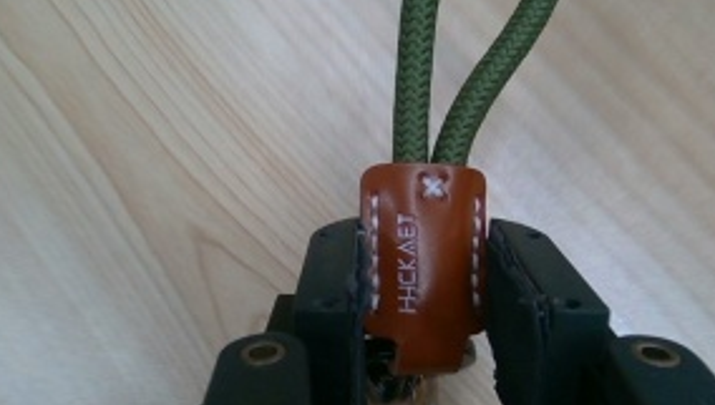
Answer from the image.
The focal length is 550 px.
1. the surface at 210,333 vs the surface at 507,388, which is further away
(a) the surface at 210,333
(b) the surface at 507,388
(a) the surface at 210,333
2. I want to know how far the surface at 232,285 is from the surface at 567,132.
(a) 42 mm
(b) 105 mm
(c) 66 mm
(b) 105 mm
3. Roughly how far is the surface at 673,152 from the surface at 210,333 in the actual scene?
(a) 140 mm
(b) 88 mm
(a) 140 mm
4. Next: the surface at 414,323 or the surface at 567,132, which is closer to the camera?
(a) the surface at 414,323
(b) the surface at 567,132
(a) the surface at 414,323
